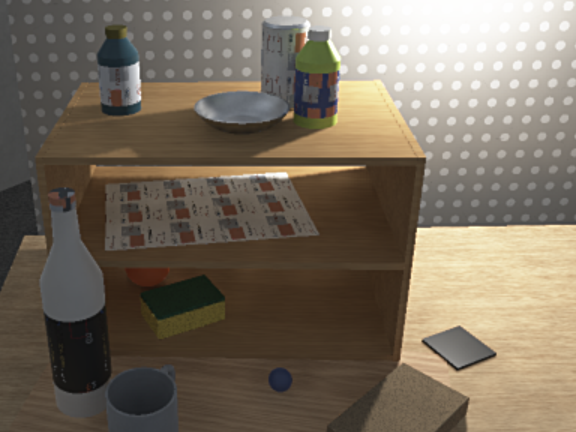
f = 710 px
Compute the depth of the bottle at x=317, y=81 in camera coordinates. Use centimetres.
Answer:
~92.7 cm
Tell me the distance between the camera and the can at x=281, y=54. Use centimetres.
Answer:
~97.5 cm
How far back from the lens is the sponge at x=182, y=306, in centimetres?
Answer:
~102.8 cm
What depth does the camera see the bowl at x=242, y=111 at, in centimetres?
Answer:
~99.2 cm
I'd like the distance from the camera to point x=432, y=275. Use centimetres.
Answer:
~123.1 cm
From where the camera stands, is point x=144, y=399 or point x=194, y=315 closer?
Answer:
Point x=144, y=399
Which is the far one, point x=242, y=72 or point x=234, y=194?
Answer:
Point x=242, y=72
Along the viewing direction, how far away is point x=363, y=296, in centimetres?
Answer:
~114.7 cm
